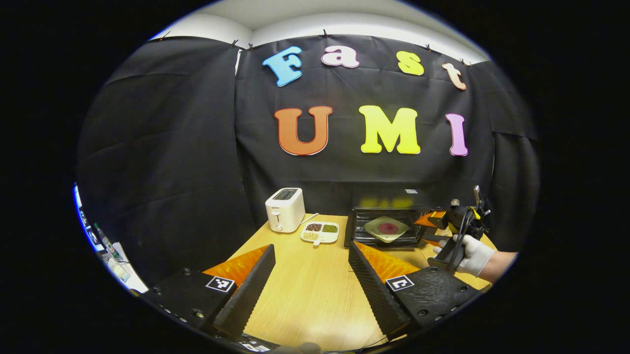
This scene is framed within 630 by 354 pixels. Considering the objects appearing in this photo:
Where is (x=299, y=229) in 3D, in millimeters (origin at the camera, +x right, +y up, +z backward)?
(-57, -238, -638)

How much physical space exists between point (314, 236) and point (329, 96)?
752mm

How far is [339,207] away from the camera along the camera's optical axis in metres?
0.798

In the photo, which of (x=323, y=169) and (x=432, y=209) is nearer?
(x=432, y=209)

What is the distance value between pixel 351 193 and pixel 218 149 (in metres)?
0.716

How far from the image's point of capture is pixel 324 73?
0.666 meters

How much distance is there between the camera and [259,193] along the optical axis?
879mm

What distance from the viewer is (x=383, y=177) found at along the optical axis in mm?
730

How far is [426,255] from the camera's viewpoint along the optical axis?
384 mm

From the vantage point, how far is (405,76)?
58.8 cm

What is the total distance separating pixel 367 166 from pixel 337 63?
67.8 cm

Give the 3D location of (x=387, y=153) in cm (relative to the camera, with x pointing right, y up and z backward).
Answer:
(36.7, 15.5, -70.7)

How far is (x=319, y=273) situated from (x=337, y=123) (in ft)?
2.386

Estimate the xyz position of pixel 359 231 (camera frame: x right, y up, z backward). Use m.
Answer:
(0.167, -0.211, -0.532)

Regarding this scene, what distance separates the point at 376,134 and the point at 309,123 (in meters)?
0.342

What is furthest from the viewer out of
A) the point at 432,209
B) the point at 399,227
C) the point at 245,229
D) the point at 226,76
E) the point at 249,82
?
the point at 245,229

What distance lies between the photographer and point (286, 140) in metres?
0.774

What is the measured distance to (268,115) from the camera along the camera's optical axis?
74.6 centimetres

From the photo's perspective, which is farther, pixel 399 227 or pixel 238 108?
pixel 238 108

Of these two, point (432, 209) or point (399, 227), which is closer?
point (432, 209)

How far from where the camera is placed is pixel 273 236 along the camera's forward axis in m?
0.587

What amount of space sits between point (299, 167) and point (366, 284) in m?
0.736

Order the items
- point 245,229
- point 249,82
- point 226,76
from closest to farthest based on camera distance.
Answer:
point 226,76, point 249,82, point 245,229
